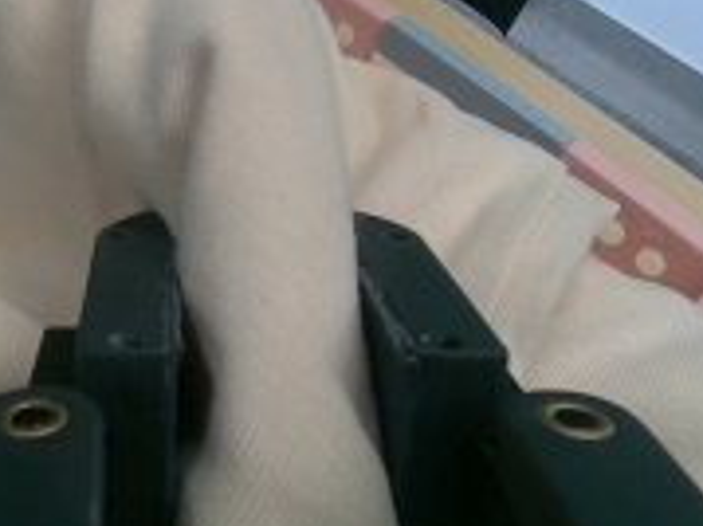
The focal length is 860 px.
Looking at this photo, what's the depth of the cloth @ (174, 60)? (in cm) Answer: About 9.5 centimeters.
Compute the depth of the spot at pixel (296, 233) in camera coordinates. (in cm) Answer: Roughly 8.7 centimeters from the viewpoint.
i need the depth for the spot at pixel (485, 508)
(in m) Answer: I'd estimate 0.078 meters.
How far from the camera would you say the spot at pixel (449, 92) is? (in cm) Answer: I'd estimate 31.2 centimeters.
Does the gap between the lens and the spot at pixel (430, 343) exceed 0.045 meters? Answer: Yep.
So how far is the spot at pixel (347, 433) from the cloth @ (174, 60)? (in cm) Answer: Looks like 4.6 centimeters.
